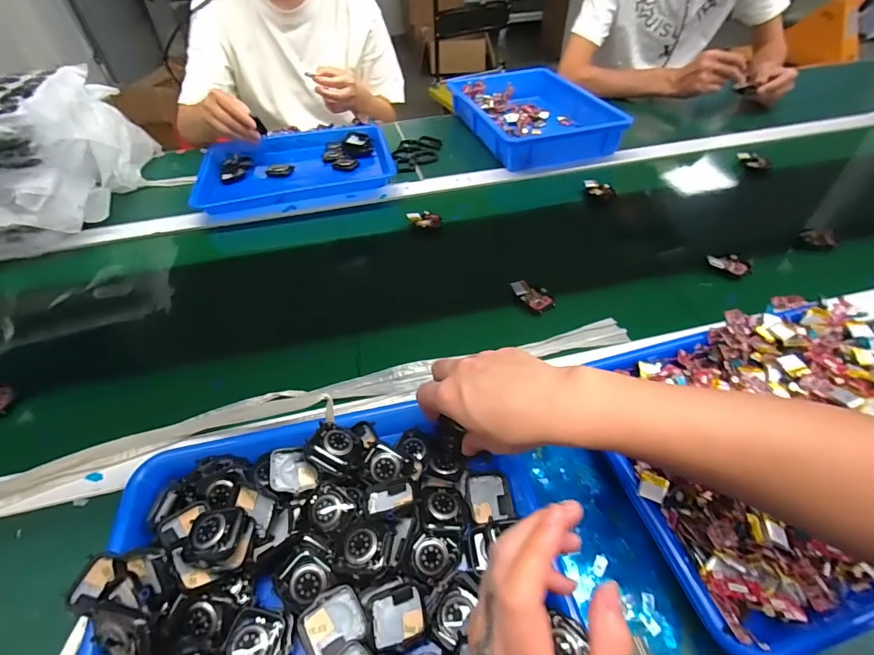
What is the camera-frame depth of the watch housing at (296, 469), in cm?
36.8
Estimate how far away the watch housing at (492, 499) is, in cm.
36.2
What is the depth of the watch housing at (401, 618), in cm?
30.1
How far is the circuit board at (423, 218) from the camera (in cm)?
67.5
